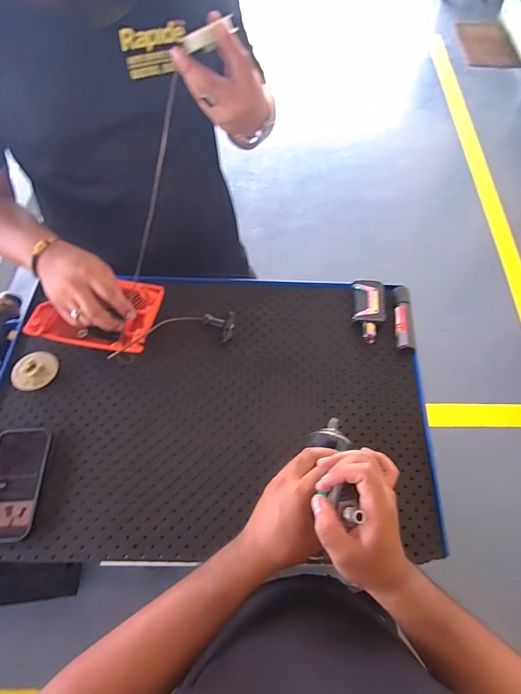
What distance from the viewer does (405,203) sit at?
211.2cm

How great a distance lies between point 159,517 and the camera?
0.531 metres

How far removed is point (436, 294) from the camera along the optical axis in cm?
180.6

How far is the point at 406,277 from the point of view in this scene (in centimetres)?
182.4

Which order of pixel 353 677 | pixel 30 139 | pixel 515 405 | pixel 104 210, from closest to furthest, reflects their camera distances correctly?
1. pixel 353 677
2. pixel 30 139
3. pixel 104 210
4. pixel 515 405

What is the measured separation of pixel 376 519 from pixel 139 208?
62.4 cm

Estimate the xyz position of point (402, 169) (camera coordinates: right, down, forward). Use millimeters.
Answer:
(908, -1104, 2414)

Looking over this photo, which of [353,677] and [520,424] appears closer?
[353,677]

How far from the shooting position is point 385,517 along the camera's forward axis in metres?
0.342

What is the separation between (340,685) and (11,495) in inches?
19.18

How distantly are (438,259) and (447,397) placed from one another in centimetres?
67.5

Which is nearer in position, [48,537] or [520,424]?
[48,537]

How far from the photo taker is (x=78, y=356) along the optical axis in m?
0.674

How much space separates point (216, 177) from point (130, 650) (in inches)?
29.14

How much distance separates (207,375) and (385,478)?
33.7cm

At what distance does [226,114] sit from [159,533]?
0.576 metres

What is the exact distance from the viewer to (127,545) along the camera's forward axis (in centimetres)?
51.5

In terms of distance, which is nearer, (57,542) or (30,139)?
(57,542)

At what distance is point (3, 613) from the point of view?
1.336 meters

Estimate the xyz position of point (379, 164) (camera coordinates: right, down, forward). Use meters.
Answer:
(0.780, -1.163, 2.494)

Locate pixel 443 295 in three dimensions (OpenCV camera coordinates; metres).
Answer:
(0.889, -0.244, 1.797)

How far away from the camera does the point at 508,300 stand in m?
1.789

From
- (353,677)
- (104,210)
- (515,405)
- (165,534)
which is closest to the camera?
(353,677)
